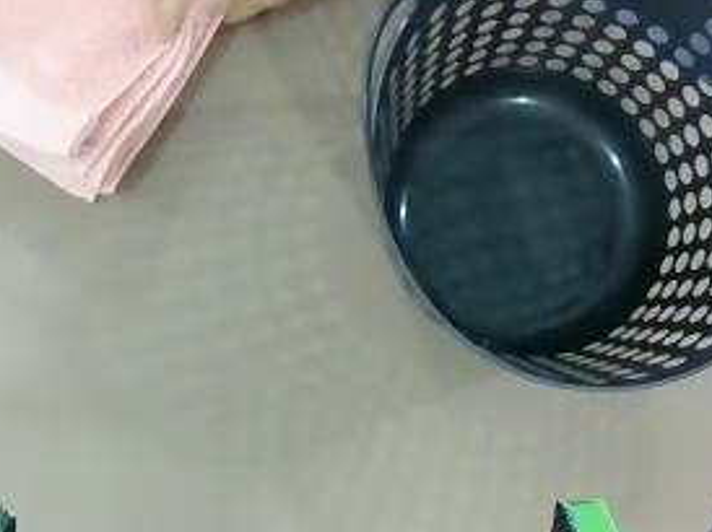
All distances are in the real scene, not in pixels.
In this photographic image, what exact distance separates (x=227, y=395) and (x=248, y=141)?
0.594ft

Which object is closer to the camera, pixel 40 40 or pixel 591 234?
pixel 40 40

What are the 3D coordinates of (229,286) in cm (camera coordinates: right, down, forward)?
(-8.8, 1.4, 65.3)

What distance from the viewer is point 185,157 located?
0.66m

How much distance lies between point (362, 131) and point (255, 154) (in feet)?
0.26

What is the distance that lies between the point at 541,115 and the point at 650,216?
0.355 ft

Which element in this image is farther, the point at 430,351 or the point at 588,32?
the point at 430,351

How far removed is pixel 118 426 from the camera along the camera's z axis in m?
0.64

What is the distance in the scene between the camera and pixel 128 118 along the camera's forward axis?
0.61m

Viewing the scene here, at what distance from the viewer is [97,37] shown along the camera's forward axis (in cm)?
61.0

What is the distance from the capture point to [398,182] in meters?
0.67

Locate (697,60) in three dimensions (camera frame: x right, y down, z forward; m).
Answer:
(0.212, -0.125, 0.547)

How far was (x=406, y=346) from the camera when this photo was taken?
0.66 meters

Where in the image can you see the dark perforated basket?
(585,162)

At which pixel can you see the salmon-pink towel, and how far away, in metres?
(35, 19), 0.605 metres

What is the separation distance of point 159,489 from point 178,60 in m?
0.30

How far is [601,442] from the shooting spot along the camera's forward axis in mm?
661

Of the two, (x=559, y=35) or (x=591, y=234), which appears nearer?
(x=559, y=35)

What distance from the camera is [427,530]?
2.114ft
